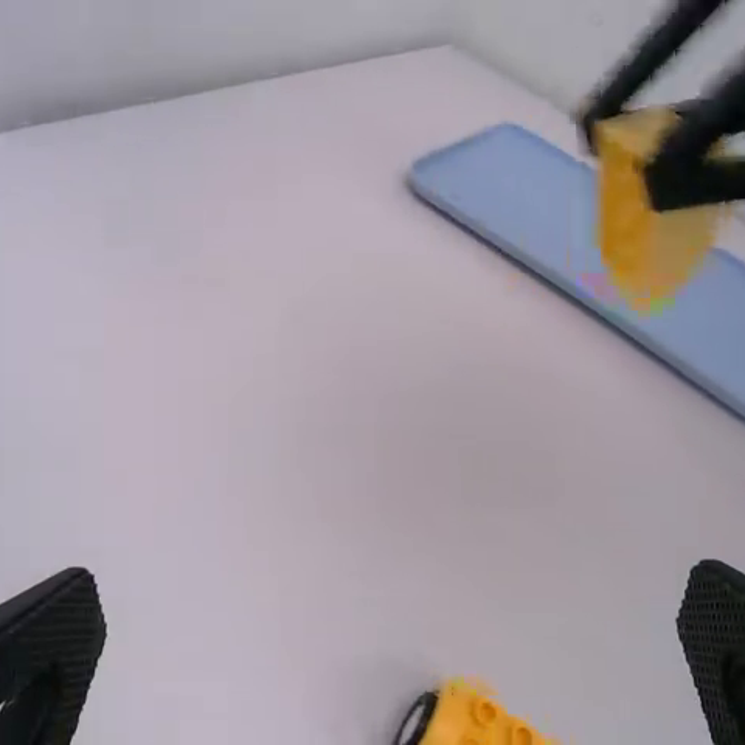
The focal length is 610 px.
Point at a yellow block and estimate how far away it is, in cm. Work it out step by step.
Location: (654, 249)
Opposite edges: (615, 117), (685, 283)
Span in pixels = √((685 − 615)² + (283 − 117)²) = 180 px
True span ≈ 5.0 cm
Distance = focal length × true span / span in pixels = 610 × 5.0 / 180 = 16.9 cm
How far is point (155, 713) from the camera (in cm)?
20.8
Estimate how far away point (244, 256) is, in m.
0.391
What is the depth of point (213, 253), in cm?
38.2
